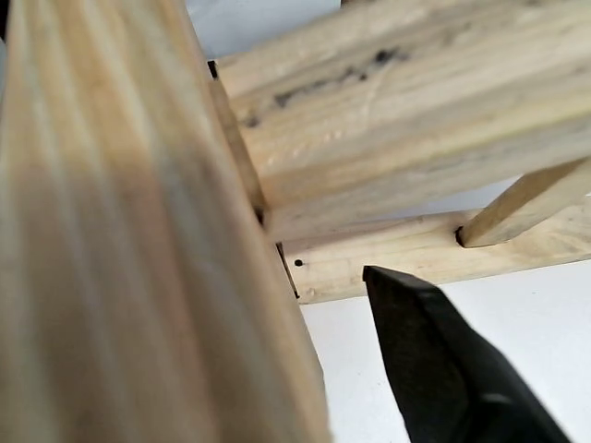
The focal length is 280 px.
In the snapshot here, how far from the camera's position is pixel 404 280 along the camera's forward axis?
0.07 meters

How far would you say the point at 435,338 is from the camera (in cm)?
6.0

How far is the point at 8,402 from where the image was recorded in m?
0.08

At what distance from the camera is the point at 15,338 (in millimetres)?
90

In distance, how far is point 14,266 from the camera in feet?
0.31

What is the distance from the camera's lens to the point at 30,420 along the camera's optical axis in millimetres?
75

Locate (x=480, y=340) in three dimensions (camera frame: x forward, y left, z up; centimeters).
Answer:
(5.7, -3.8, -2.0)

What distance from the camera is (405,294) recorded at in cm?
7.1

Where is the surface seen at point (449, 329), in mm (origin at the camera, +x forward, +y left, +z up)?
(59, -33, -18)

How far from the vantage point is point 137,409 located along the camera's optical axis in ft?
0.26

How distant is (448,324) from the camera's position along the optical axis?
0.197 ft

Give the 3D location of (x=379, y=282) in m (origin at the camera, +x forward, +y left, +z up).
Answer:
(0.084, -0.026, -0.012)
